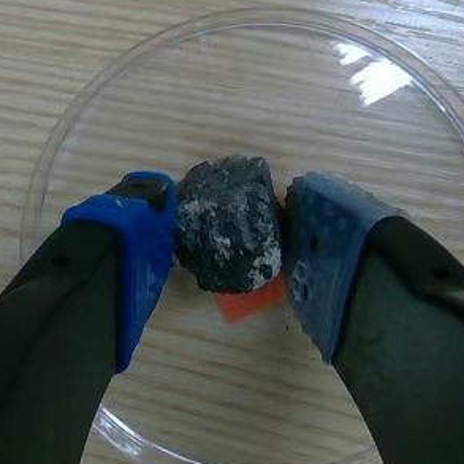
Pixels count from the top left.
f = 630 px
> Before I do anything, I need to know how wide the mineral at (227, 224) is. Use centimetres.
2 centimetres.
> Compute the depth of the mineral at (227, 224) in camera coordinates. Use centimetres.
13 centimetres.
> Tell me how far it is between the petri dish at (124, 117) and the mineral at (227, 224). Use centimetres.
3 centimetres.
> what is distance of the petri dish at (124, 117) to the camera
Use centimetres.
13 centimetres.
